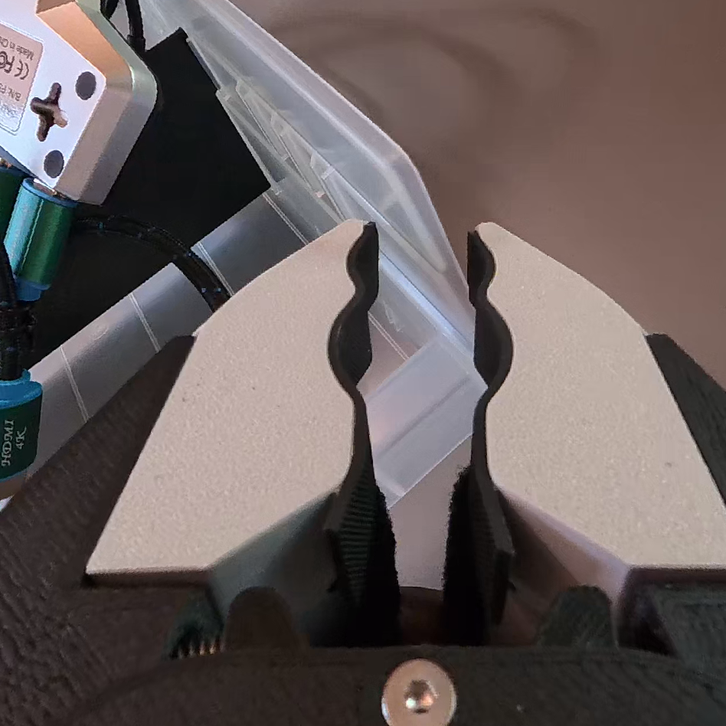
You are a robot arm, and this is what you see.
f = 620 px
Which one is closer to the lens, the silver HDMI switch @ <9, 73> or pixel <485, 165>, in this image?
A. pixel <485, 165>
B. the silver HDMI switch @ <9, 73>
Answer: B
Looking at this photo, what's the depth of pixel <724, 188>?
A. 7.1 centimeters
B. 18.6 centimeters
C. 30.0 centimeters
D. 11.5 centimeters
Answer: B
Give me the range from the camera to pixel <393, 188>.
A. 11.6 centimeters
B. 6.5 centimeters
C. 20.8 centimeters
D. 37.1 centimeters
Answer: A
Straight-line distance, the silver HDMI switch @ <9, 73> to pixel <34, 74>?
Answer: 1.0 centimeters
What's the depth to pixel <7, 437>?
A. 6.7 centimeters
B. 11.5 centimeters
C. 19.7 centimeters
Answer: C
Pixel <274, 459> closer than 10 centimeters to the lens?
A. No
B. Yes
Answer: B
